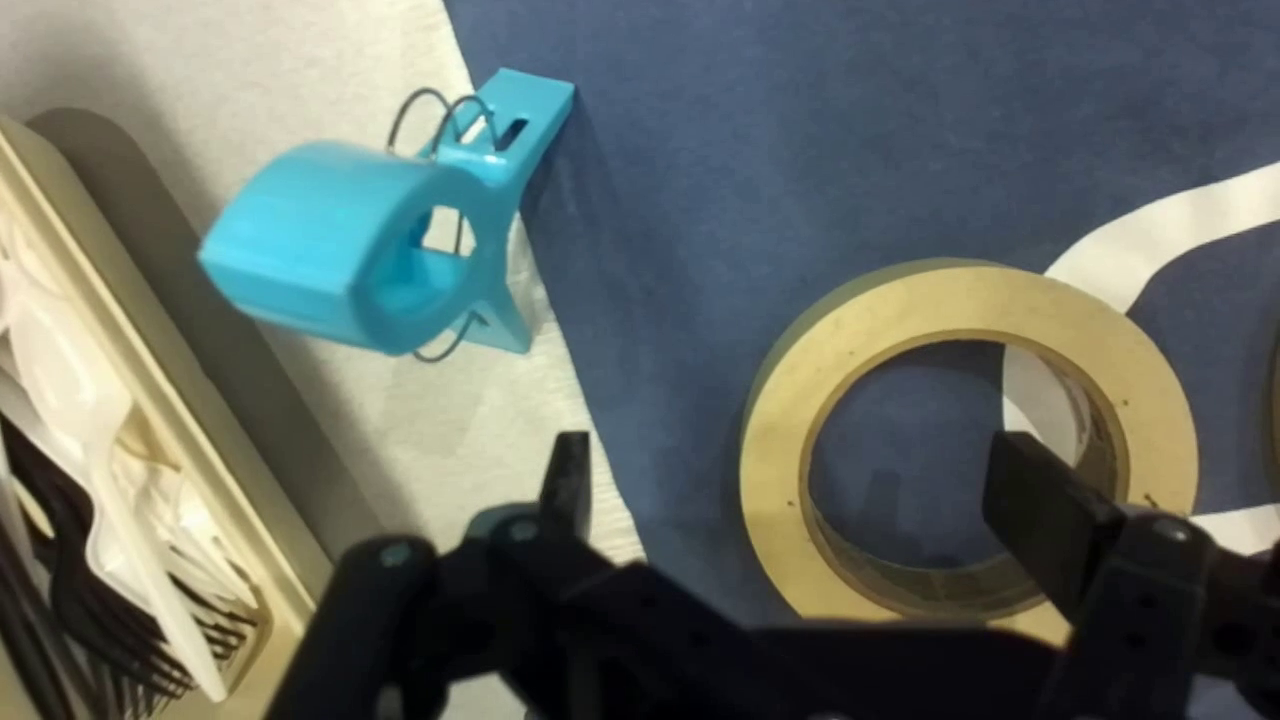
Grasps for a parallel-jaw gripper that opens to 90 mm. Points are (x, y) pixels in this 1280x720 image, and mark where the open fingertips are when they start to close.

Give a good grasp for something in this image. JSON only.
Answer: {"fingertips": [[1005, 394], [1149, 297]]}

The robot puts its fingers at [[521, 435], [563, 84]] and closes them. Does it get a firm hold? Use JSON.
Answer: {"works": false, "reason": "misses"}

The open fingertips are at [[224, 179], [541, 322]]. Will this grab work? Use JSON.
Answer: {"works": true}

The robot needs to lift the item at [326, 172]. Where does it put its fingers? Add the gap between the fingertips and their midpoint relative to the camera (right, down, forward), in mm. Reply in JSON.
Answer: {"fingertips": [[375, 407], [394, 59]], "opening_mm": 59, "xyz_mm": [-44, -20, 124]}

